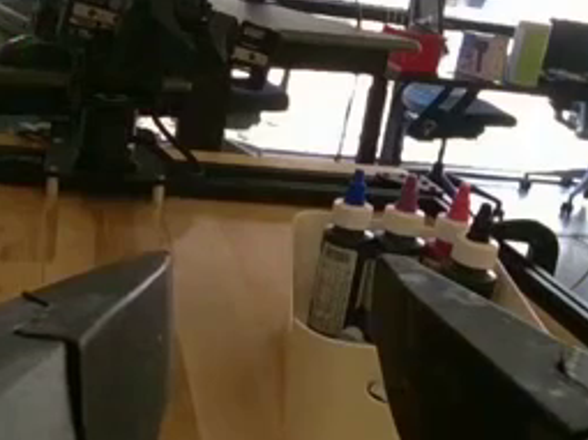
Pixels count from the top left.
Is the distance from the camera to the tray at 349,397 smaller than the distance from the camera to pixel 561,307? Answer yes or no.
Answer:
Yes.
Is the distance from the camera to pixel 450,266 smaller than the distance from the camera to pixel 462,374? Answer yes or no.
Answer:
No.
Is the distance from the camera to pixel 243,190 smaller than the distance from the camera to pixel 132,289? Answer yes or no.
Answer:
No.
